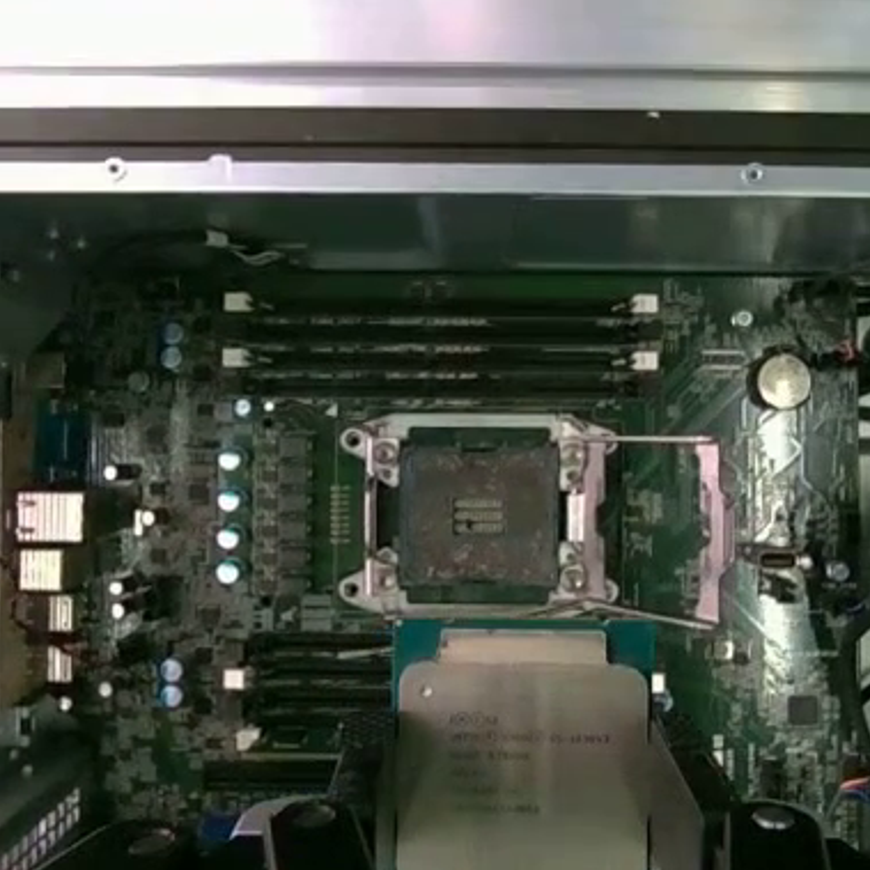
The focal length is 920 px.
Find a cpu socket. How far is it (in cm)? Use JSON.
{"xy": [480, 501], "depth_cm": 33.8}
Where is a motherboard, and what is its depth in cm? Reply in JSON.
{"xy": [331, 460], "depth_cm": 34.1}
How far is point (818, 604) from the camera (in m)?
0.339
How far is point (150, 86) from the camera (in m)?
0.367
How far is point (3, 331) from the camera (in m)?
0.270
